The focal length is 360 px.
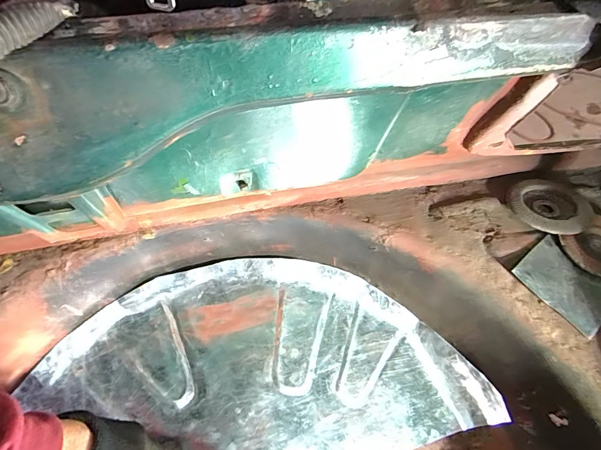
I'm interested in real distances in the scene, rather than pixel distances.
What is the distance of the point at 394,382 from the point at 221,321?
8.64 inches

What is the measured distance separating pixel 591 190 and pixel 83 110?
0.538 meters

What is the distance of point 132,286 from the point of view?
17.58 inches

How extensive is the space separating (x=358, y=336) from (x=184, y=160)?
11.71 inches

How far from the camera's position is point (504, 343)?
37.1 cm

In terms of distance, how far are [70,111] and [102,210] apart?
0.532 ft

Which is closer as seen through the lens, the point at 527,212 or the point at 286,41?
the point at 286,41

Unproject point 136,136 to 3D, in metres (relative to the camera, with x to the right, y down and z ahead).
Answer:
(-0.076, -0.041, 0.170)

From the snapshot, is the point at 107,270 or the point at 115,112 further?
the point at 107,270

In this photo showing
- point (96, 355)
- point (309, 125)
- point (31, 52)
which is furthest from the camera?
point (96, 355)

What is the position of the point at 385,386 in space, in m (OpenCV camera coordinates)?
(0.100, 0.189, 0.421)

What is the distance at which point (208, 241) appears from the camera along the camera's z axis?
0.437 m

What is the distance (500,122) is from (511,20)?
6.80 inches

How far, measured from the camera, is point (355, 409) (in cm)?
40.3

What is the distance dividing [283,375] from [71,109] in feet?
1.130

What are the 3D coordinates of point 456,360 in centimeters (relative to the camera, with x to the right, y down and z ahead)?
(18.4, 16.0, 42.2)

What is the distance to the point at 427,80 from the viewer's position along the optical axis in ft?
0.635

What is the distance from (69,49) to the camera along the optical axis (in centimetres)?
14.7

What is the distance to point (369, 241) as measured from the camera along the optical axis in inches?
16.26

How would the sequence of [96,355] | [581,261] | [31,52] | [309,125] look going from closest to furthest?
[31,52] < [309,125] < [581,261] < [96,355]

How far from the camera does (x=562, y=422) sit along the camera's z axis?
1.102 feet

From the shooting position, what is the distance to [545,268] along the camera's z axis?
14.48 inches

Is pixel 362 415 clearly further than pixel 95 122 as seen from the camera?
Yes
